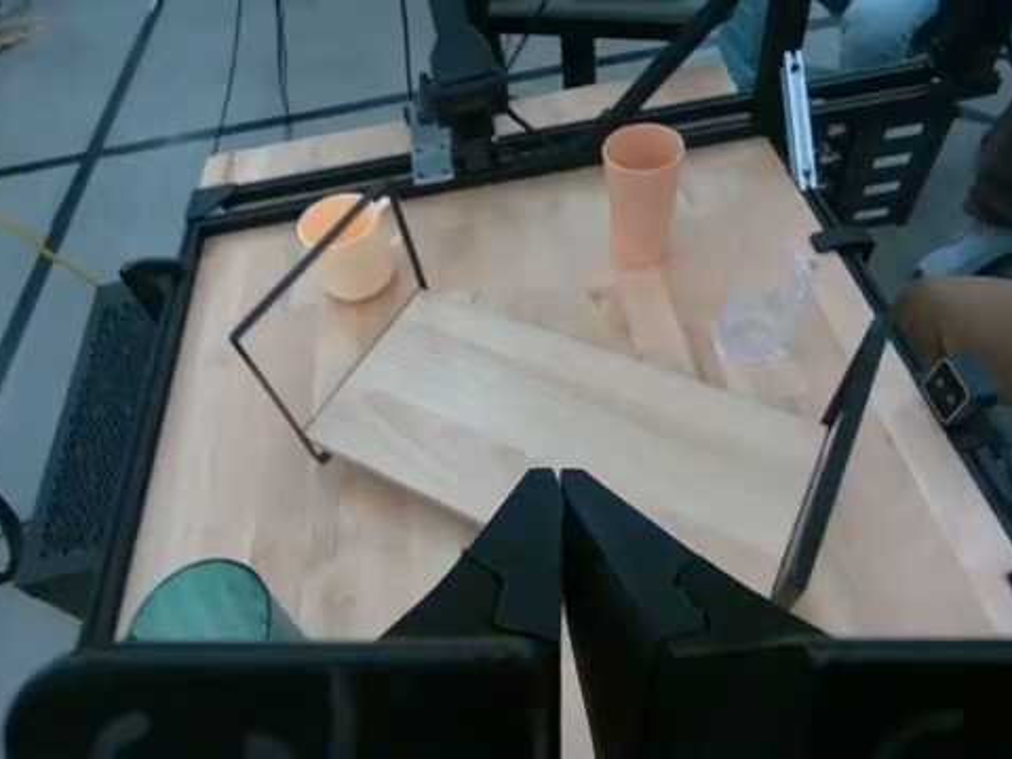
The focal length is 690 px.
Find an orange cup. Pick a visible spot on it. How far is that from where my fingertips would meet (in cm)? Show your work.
Where the fingertips would meet: pixel (560, 505), depth ≈ 11.0 cm
Orange cup: pixel (644, 148), depth ≈ 67.4 cm
Ahead = object depth - fingertip depth = 67.4 - 11.0 = 56.4 cm
Right of the fingertips ≈ 13.6 cm
Down from the fingertips ≈ -25.4 cm
Straight-line distance = sqrt(ahead^2 + right^2 + down^2) = sqrt(56.4^2 + 13.6^2 + (-25.4)^2) = 63.3 cm
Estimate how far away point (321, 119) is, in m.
2.617
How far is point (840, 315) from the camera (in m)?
0.666
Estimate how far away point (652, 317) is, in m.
0.692
